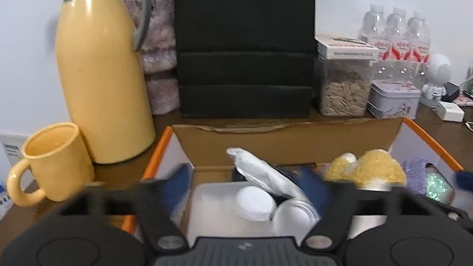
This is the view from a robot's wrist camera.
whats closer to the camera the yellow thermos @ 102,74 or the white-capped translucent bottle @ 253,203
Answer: the white-capped translucent bottle
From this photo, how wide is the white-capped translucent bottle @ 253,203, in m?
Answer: 0.033 metres
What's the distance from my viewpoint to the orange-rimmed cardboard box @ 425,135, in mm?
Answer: 265 millimetres
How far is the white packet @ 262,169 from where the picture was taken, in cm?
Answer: 20.7 centimetres
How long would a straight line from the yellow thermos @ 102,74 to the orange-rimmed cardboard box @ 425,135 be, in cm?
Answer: 43.8 centimetres
